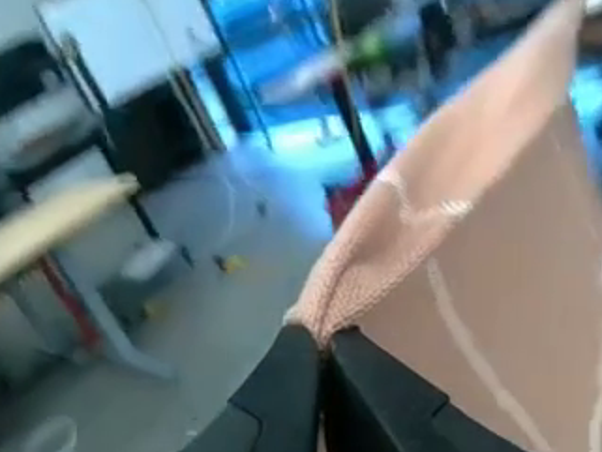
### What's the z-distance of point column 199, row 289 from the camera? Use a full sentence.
In camera coordinates, point column 199, row 289 has a depth of 332.5 cm.

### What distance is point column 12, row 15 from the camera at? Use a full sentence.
Point column 12, row 15 is at a depth of 387.2 cm.

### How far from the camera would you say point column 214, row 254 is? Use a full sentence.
Point column 214, row 254 sits 368.2 cm from the camera.

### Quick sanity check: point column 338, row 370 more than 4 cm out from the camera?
Yes

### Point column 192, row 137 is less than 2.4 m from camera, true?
No

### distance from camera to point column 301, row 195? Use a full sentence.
The estimated depth of point column 301, row 195 from the camera is 399.8 cm.

